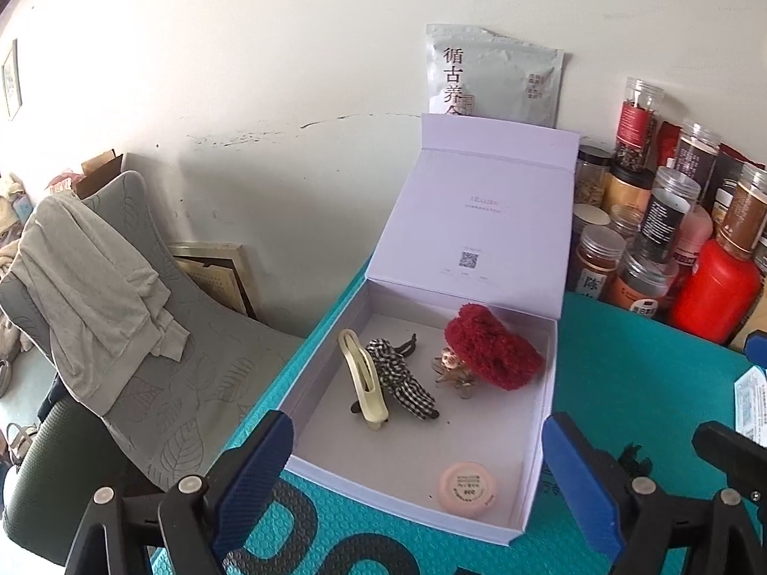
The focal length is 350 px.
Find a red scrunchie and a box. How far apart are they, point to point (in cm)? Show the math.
Red scrunchie: pixel (494, 354), depth ≈ 31.1 cm
Box: pixel (527, 505), depth ≈ 22.4 cm
Difference in the image plane ≈ 11.0 cm
Depth difference = 31.1 − 22.4 = 8.7 cm
Distance = √(difference in the image plane² + depth difference²) = √(11.0² + 8.7²) = 14.0 cm
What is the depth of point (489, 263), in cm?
38.9
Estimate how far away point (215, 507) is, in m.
0.06
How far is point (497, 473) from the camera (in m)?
0.29
